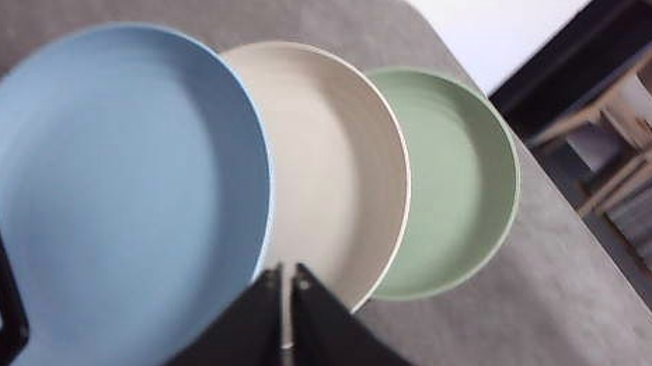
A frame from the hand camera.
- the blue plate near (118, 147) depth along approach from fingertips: 23 cm.
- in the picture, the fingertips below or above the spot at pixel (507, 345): Above.
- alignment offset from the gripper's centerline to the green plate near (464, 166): Right 15 cm, down 12 cm.
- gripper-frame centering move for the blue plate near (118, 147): Left 10 cm, down 5 cm.
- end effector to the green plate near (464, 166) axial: 38 cm.
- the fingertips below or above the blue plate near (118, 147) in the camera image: Below.
